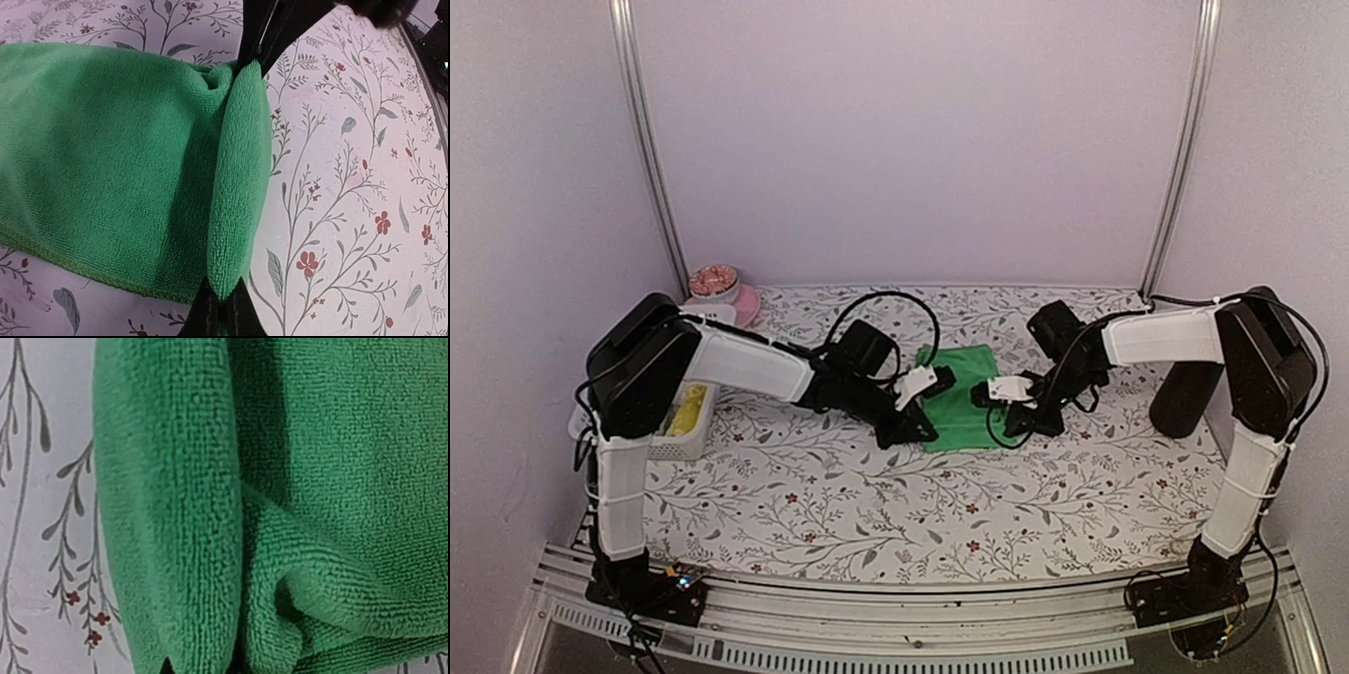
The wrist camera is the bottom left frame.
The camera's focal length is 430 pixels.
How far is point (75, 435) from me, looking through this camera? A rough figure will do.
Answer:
It's roughly 0.11 metres from the lens.
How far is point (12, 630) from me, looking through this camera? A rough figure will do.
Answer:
It's roughly 0.11 metres from the lens.
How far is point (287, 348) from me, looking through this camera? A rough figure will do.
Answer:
It's roughly 0.11 metres from the lens.
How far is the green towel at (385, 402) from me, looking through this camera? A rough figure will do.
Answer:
It's roughly 0.11 metres from the lens.
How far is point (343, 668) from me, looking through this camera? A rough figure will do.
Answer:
It's roughly 0.12 metres from the lens.
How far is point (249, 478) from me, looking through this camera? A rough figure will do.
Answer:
It's roughly 0.11 metres from the lens.
